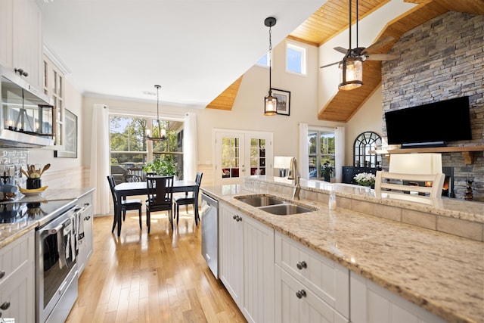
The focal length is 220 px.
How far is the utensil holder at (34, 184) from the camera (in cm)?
210.0
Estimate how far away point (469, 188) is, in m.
3.71
